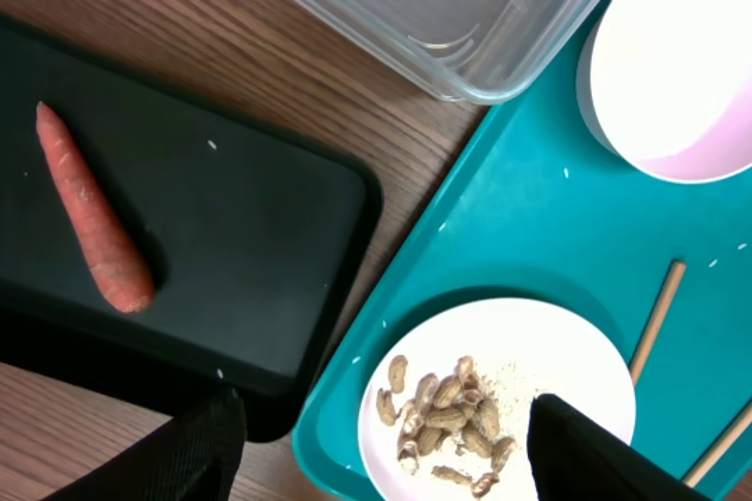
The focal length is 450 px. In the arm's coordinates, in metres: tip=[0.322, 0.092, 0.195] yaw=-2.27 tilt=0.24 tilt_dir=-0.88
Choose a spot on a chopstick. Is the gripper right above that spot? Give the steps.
Chopstick: pixel (747, 416)
Where the gripper would land: (373, 240)
Offset right in the image ≈ 0.272 m
Offset up in the image ≈ -0.131 m
Image right, in the arm's axes = (cos(yaw), sin(yaw)) = (cos(-2.27), sin(-2.27)) = (-0.644, -0.765)
Image up, in the arm's axes = (-sin(yaw), cos(yaw)) = (0.765, -0.644)
Move = offset right × image right + offset up × image up = 0.272 × (-0.644, -0.765) + (-0.131) × (0.765, -0.644) = (-0.275, -0.124) m
Goal = tip + move = (0.322, 0.092) + (-0.275, -0.124) = (0.047, -0.032) m
Length of the move = √((-0.275)² + (-0.124)²) = 0.302 m
Lined up (within 0.02 m)? 0.302 ≥ 0.02, so no
